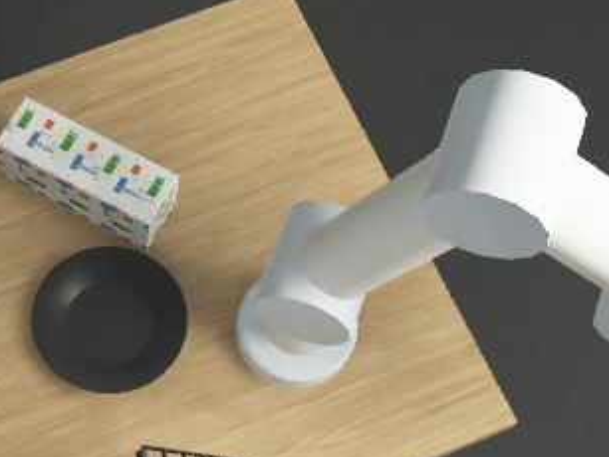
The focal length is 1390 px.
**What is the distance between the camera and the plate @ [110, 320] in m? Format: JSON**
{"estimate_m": 1.59}

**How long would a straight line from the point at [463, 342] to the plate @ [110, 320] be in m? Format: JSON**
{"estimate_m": 0.41}

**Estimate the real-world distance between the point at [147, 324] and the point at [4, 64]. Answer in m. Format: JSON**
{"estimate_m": 1.27}

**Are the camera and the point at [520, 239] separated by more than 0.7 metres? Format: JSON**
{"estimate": true}

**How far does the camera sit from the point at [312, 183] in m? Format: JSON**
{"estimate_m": 1.70}

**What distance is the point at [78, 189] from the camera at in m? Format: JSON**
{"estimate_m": 1.58}

